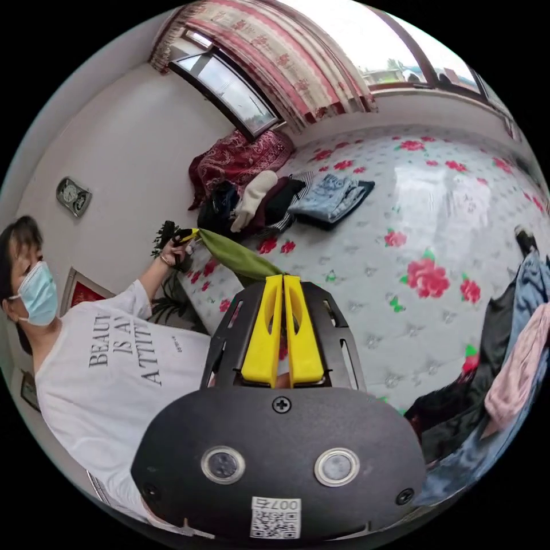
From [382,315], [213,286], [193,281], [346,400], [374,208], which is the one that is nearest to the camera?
[346,400]

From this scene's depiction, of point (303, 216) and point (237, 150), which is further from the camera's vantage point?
point (237, 150)

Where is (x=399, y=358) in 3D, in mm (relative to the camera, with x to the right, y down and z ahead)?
(314, 192, 305)

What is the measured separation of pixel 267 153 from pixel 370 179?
3.779 feet

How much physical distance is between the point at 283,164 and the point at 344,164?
77.3 cm

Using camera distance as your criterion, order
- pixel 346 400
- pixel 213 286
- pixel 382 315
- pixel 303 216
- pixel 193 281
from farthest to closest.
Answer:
pixel 193 281 > pixel 213 286 > pixel 303 216 > pixel 382 315 > pixel 346 400

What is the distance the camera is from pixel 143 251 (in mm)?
1315

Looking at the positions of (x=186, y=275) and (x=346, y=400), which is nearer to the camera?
(x=346, y=400)

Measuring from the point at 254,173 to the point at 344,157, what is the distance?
2.688 feet

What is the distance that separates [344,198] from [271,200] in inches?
14.51

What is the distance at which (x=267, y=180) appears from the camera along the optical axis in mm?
746

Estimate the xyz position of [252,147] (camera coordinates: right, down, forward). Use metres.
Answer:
(-0.213, -1.304, 1.242)

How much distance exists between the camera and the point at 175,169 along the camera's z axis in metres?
1.239

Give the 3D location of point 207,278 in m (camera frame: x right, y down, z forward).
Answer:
(-0.465, -0.021, 1.058)

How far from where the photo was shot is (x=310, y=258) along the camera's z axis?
2.066 feet

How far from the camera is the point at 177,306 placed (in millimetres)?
1594

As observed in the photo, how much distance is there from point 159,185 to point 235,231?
1170 mm

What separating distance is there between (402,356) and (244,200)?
0.855 m

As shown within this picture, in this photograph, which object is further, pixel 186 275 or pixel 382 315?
pixel 186 275

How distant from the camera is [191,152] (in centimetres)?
125.3

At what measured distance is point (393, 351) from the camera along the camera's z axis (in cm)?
32.3

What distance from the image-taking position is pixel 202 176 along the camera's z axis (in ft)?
4.008

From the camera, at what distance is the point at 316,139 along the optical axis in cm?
122.8
